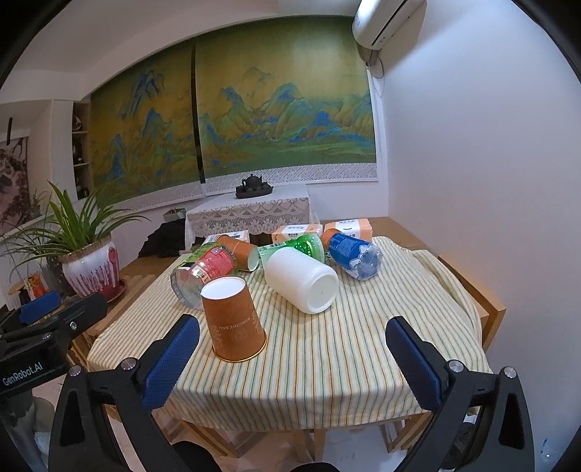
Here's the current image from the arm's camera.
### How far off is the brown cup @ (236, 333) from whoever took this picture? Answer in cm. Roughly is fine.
The depth is 23cm.

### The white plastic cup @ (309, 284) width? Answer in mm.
I'd put it at 67mm.

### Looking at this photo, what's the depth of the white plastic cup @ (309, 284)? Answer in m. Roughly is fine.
Looks like 0.28m.

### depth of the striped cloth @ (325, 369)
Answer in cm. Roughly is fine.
Depth: 22cm.

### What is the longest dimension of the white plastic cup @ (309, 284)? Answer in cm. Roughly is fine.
About 11cm, I think.

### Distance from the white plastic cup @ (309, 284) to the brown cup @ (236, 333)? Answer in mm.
Just about 107mm.

